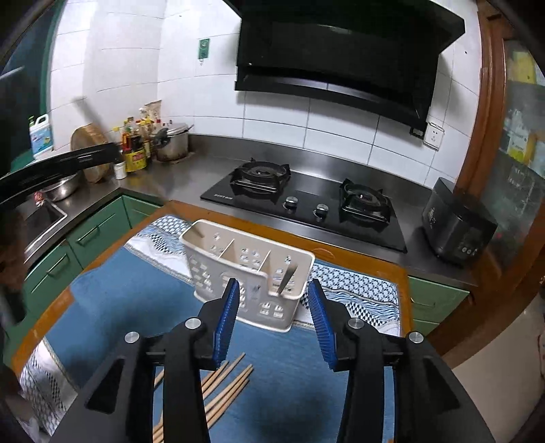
Q1. which of the point at <198, 80> and the point at <246, 61> does the camera see from farther away
Answer in a sentence.
A1. For the point at <198, 80> versus the point at <246, 61>, the deeper object is the point at <198, 80>.

Q2. Check which of the point at <302, 325> and the point at <179, 246> is farther from the camera. Answer in a sentence.
A2. Between the point at <179, 246> and the point at <302, 325>, the one that lies farther from the camera is the point at <179, 246>.

Q3. please estimate depth for the point at <368, 135>
Answer in a sentence.
A3. Measured from the camera, the point at <368, 135> is 83.4 cm away.

Q4. What's the length of the vector from the point at <246, 61> to the point at <179, 246>? Answer in a sentence.
A4. The point at <179, 246> lies at a distance from the point at <246, 61> of about 84.6 cm.

Q5. Which one is farther, camera-wise: the point at <398, 349> or the point at <388, 312>? Answer in a sentence.
A5. Depth comparison of the point at <398, 349> and the point at <388, 312>: the farther is the point at <388, 312>.

Q6. what's the real distance the point at <388, 312> to the point at <198, 80>
Answer in a sentence.
A6. The segment joining the point at <388, 312> and the point at <198, 80> has a length of 131.8 cm.

Q7. The point at <368, 135> to the point at <302, 325>, how far? Answer in a sentence.
A7. The segment joining the point at <368, 135> and the point at <302, 325> has a length of 88.1 cm.

